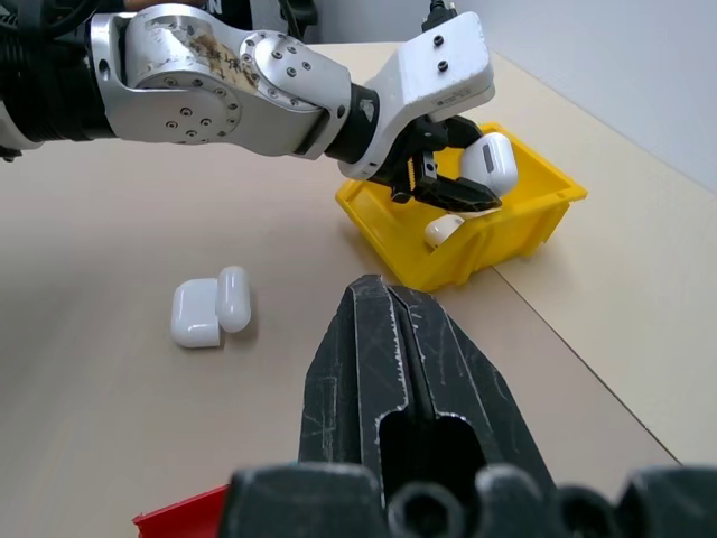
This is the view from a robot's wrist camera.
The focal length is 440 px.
camera-to-point at (114, 17) distance - 212 millimetres
the point at (254, 364) distance to camera - 289 millimetres
more remote of the point at (100, 63) and the point at (694, 416) - The point at (694, 416)
the point at (117, 100) distance to camera - 216 millimetres
camera-to-point at (585, 383) distance - 321 millimetres
camera-to-point at (661, 239) distance - 463 millimetres
